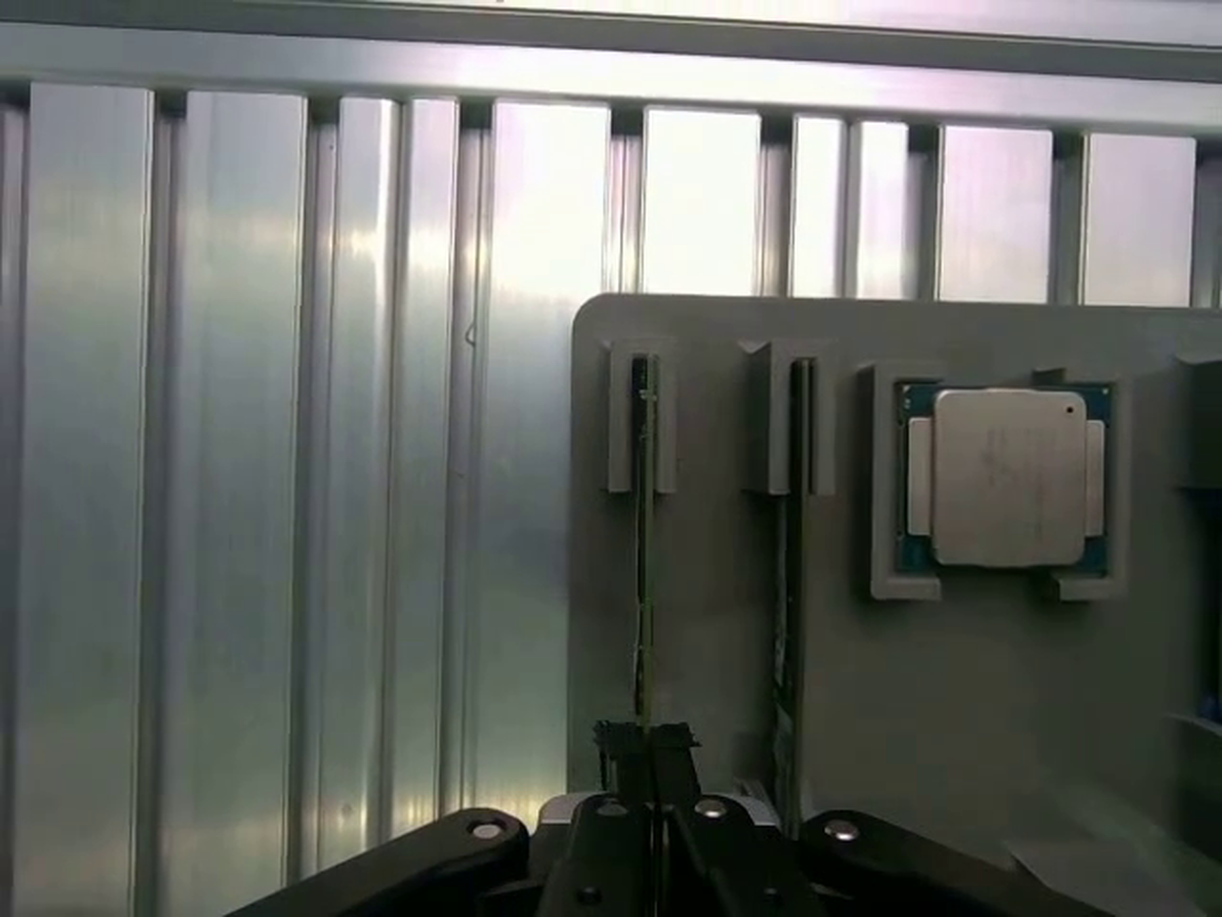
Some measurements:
the CPU chip at pixel (1005, 478) width (real): 5 centimetres.
the CPU chip at pixel (1005, 478) distance to camera: 18 centimetres.
